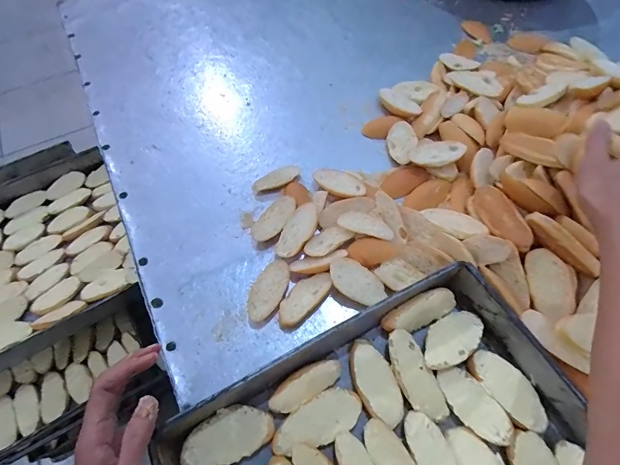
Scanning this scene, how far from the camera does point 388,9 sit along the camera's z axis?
2.364 feet

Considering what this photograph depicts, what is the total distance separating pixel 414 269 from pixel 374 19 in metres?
0.55

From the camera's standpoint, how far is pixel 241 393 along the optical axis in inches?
13.76

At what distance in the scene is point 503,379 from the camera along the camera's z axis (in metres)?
0.37

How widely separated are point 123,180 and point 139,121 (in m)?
0.13

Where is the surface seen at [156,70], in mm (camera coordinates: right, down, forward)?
(-287, -303, 644)

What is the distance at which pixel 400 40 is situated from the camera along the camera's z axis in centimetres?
67.2

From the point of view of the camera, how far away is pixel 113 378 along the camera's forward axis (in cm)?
28.8

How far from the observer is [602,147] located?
340mm

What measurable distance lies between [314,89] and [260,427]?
1.725 ft

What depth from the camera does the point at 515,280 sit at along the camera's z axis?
40.4 centimetres

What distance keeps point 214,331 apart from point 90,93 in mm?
507

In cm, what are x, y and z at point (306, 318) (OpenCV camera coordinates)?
(-0.4, 10.5, 42.1)

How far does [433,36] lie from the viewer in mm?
679

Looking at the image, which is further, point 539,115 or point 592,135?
point 539,115

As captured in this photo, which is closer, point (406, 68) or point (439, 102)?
point (439, 102)

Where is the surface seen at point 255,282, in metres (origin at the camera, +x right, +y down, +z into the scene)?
(-0.067, 0.063, 0.429)

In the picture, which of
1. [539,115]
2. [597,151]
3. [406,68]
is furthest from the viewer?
[406,68]

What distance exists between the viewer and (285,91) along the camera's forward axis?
0.62 m

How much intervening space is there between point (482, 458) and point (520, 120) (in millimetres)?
430

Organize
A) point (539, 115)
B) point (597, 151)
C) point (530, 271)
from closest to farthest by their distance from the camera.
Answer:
point (597, 151) < point (530, 271) < point (539, 115)

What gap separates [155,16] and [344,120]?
489 mm

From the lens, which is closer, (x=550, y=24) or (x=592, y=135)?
(x=592, y=135)
